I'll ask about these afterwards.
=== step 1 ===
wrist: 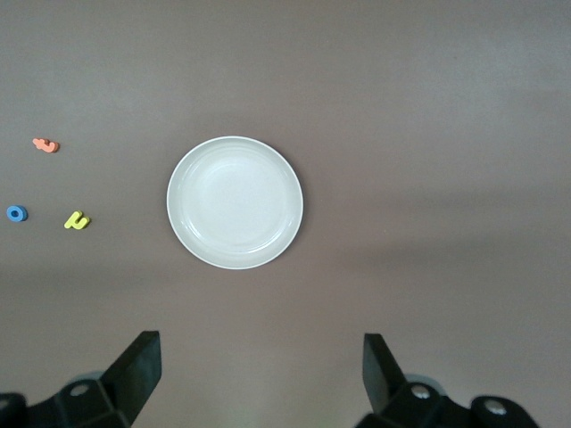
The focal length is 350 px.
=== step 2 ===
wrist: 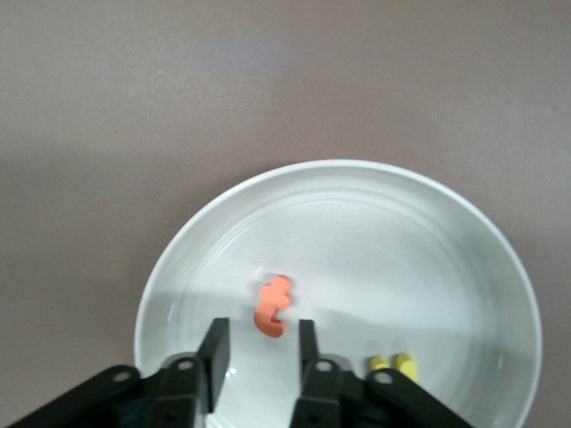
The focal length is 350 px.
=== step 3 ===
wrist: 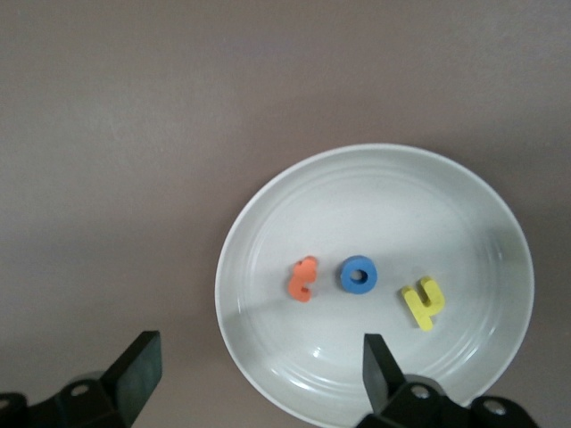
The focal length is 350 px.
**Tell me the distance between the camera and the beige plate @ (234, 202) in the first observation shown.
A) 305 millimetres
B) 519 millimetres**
B

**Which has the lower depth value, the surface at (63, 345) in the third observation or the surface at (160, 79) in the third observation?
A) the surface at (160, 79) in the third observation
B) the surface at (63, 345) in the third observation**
A

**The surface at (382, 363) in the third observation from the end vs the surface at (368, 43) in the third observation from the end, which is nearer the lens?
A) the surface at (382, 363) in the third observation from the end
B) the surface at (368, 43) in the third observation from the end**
A

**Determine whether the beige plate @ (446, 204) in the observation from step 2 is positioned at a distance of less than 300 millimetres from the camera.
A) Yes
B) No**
A

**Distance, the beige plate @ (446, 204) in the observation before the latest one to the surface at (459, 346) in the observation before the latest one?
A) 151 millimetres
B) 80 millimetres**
B

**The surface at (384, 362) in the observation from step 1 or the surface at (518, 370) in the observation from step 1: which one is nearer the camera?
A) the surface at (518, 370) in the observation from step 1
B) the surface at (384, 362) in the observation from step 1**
B

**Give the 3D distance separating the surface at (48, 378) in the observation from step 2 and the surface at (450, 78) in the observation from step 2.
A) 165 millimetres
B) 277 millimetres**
B

